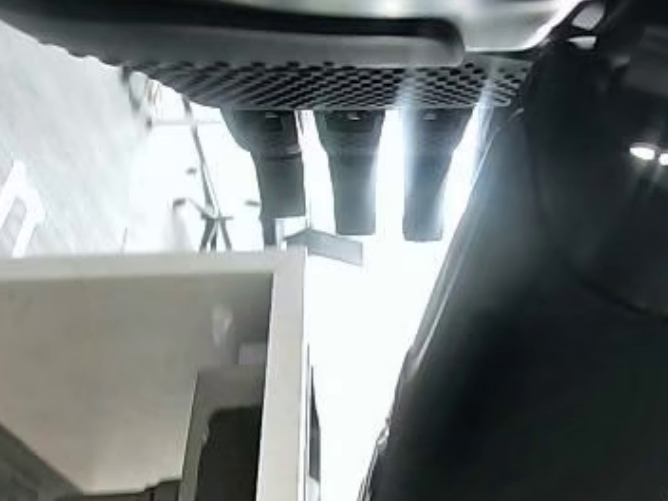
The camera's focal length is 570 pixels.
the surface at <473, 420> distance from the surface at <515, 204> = 1.0 in.
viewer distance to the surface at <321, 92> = 3.5 in.
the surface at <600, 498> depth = 2.7 in.
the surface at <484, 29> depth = 2.3 in.
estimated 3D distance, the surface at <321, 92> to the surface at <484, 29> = 1.3 in.
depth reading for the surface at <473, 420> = 2.6 in.
